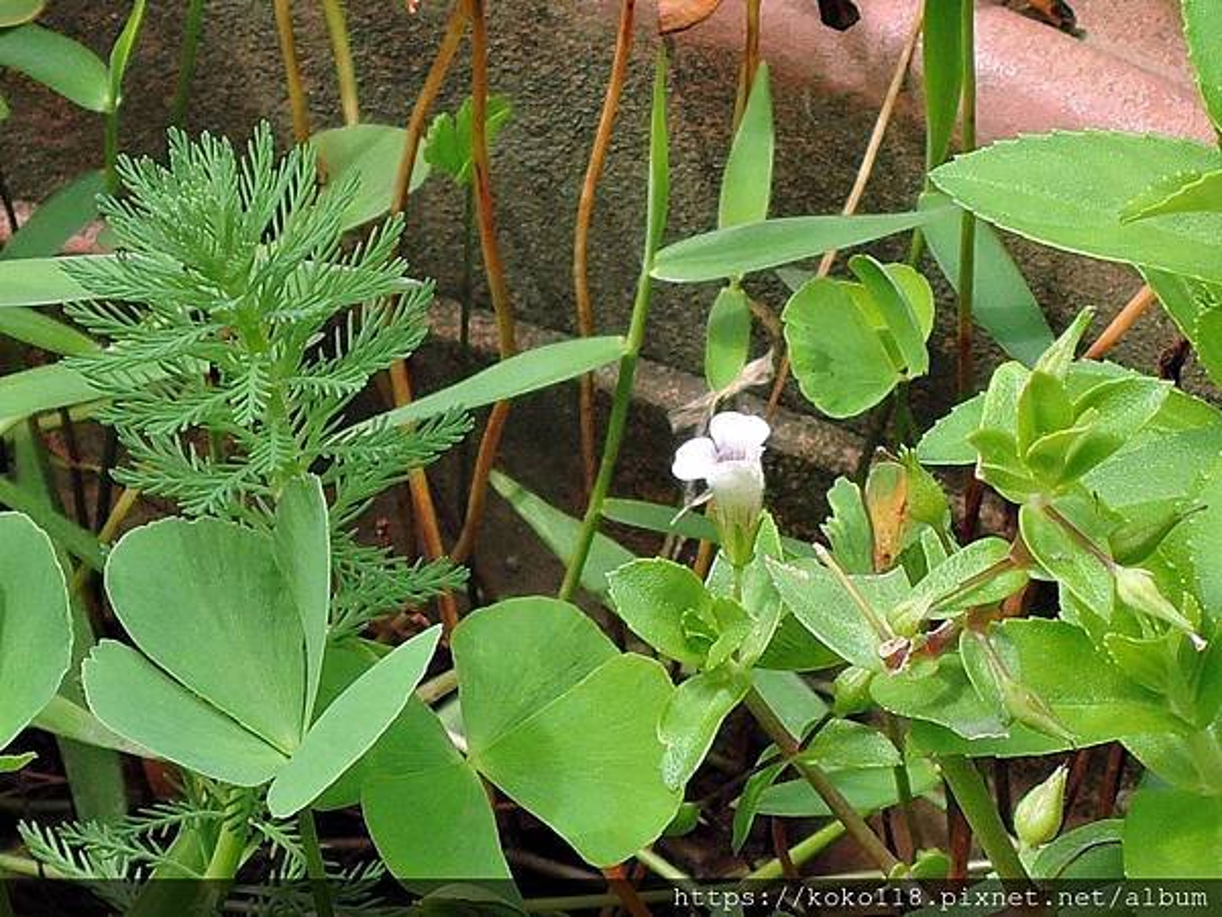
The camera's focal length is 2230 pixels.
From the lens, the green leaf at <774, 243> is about 27.7 cm away.
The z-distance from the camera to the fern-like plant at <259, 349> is 24.2 cm.
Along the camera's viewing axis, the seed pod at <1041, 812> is 23.5 cm out.
